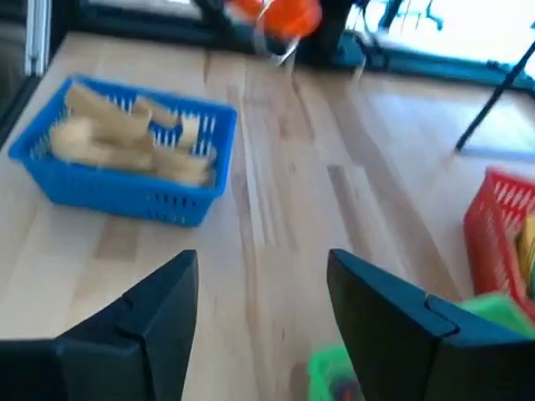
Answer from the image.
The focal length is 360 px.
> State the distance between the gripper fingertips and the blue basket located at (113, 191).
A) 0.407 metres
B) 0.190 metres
B)
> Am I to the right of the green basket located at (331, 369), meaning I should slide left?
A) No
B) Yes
A)
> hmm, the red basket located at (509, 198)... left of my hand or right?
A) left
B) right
B)
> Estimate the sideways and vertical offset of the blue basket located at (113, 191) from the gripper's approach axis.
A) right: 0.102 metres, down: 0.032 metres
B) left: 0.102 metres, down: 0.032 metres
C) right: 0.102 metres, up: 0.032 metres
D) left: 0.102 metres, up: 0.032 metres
B)
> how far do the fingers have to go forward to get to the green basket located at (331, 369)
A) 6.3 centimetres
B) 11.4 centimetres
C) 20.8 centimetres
A)
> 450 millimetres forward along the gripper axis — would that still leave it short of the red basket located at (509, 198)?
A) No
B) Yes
A)
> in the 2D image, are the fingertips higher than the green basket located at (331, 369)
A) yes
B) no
A)
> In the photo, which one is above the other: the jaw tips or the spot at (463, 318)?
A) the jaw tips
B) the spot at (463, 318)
A)
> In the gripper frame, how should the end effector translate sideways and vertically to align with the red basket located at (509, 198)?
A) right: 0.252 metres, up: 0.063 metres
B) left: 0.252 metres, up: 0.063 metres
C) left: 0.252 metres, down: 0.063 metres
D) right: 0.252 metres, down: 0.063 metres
D)
